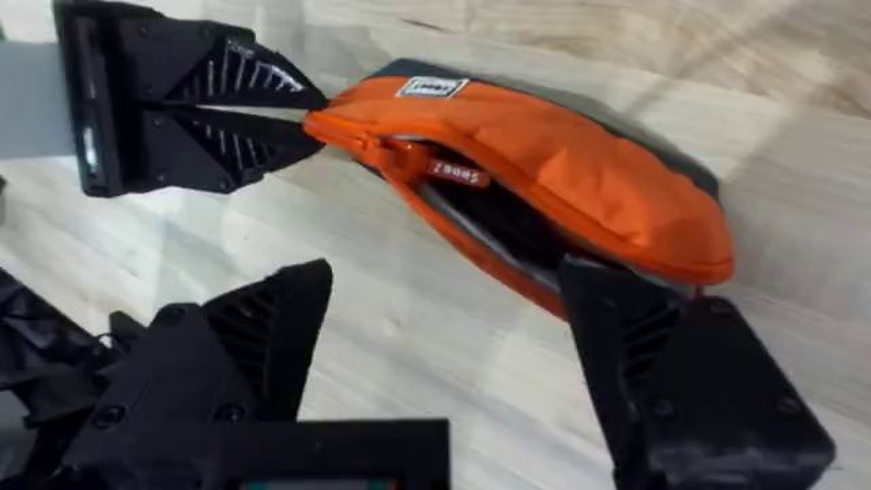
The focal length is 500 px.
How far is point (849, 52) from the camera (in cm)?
21.2
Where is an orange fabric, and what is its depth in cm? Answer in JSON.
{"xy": [591, 178], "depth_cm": 20.1}
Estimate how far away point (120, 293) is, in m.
0.581
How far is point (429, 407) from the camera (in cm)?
38.5
